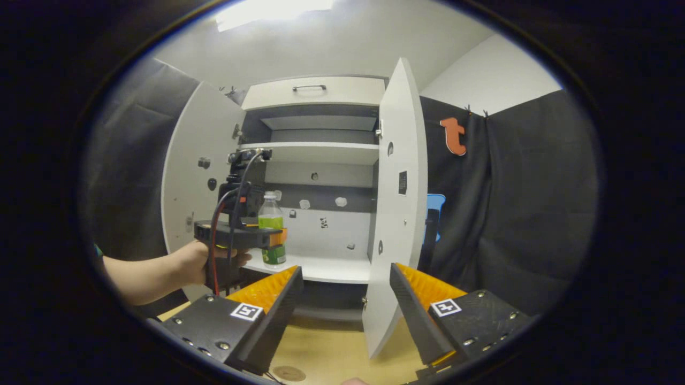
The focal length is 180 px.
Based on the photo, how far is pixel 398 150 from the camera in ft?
0.917

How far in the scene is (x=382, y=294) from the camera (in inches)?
11.71

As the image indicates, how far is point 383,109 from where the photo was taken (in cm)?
39.5

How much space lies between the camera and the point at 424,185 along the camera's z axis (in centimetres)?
19.9

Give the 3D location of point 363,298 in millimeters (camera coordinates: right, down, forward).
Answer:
(68, 393, 485)

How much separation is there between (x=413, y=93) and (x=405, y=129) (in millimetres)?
69

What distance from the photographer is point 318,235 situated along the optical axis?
2.309 ft

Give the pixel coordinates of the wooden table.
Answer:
[332,347]

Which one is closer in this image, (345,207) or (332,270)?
(332,270)

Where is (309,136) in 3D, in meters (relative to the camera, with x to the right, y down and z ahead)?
(-0.148, -0.296, 0.695)

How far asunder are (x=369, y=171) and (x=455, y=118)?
2.436ft

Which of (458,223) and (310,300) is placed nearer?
(310,300)

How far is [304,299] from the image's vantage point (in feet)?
2.006

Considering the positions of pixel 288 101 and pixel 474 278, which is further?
pixel 474 278

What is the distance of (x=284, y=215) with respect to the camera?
0.700m

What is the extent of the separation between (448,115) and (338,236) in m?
1.019

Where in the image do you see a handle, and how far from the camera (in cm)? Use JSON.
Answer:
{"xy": [310, 86], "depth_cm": 44.9}

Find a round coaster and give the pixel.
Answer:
(289,372)

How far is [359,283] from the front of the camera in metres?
0.477

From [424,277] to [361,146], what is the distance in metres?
0.420
